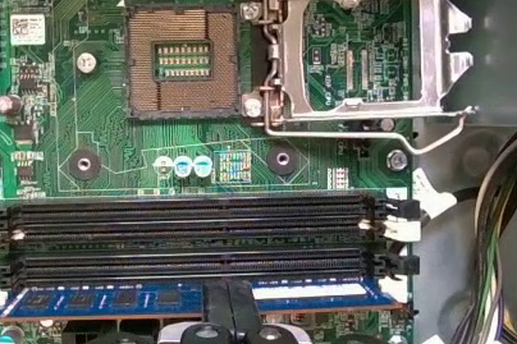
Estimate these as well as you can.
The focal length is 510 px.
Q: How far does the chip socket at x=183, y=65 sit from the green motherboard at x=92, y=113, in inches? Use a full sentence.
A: The Euclidean distance from the green motherboard at x=92, y=113 to the chip socket at x=183, y=65 measures 1.5 inches.
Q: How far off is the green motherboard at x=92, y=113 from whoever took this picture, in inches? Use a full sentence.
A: Looking through the camera, the green motherboard at x=92, y=113 is about 7.5 inches away.
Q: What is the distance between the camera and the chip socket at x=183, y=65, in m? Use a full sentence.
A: Seen from the camera, the chip socket at x=183, y=65 lies at a depth of 0.189 meters.
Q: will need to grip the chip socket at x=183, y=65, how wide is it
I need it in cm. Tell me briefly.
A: In reality, the chip socket at x=183, y=65 is 4.1 centimeters wide.
